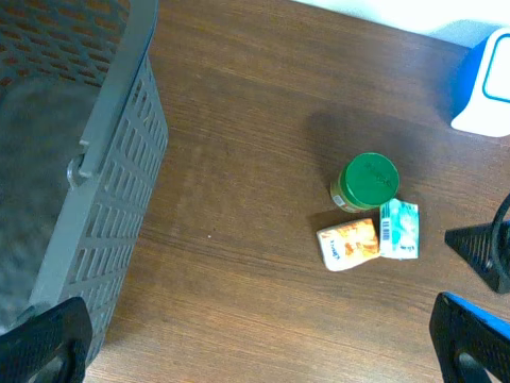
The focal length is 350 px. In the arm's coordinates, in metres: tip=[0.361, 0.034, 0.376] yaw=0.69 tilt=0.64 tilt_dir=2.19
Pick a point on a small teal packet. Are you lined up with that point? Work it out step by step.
Small teal packet: at (397, 212)
Going straight down, the gripper lands at: (248, 268)
Error right in the image ≈ 0.196 m
Error up in the image ≈ 0.076 m
Image right, in the arm's axes = (cos(yaw), sin(yaw)) = (cos(0.69), sin(0.69)) = (0.771, 0.637)
Image up, in the arm's axes = (-sin(yaw), cos(yaw)) = (-0.637, 0.771)
Move = error right × image right + error up × image up = 0.196 × (0.771, 0.637) + 0.076 × (-0.637, 0.771) = (0.103, 0.183) m
New position = tip + move = (0.361, 0.034) + (0.103, 0.183) = (0.464, 0.217) m
Length of the move = √(0.103² + 0.183²) = 0.210 m
Lined up (within 0.02 m)? 0.210 ≥ 0.02, so no
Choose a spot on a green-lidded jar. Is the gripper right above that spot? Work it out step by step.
Green-lidded jar: at (364, 186)
Going straight down, the gripper lands at: (248, 268)
Error right in the image ≈ 0.139 m
Error up in the image ≈ 0.101 m
Image right, in the arm's axes = (cos(yaw), sin(yaw)) = (cos(0.69), sin(0.69)) = (0.771, 0.637)
Image up, in the arm's axes = (-sin(yaw), cos(yaw)) = (-0.637, 0.771)
Move = error right × image right + error up × image up = 0.139 × (0.771, 0.637) + 0.101 × (-0.637, 0.771) = (0.043, 0.166) m
New position = tip + move = (0.361, 0.034) + (0.043, 0.166) = (0.404, 0.200) m
Length of the move = √(0.043² + 0.166²) = 0.171 m
Lined up (within 0.02 m)? 0.171 ≥ 0.02, so no
